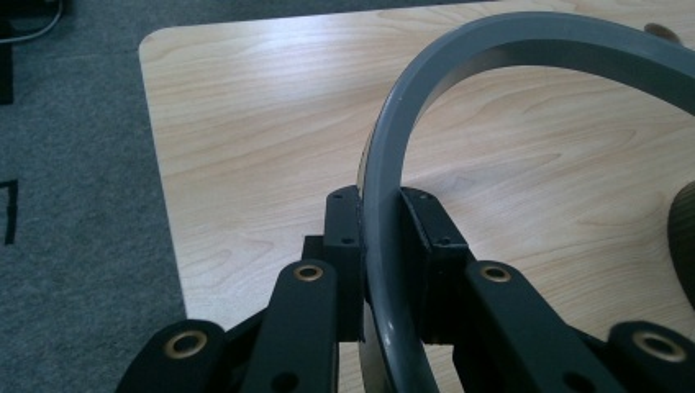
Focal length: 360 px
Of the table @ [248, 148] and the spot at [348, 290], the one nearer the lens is the spot at [348, 290].
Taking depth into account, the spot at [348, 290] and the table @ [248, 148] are 190 millimeters apart.
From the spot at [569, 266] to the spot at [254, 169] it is 232 millimeters.
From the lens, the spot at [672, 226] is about 282 millimeters away.
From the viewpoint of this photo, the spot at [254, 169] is 240 millimeters away.
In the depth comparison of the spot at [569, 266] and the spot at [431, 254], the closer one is the spot at [431, 254].
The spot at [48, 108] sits 942 millimeters from the camera.
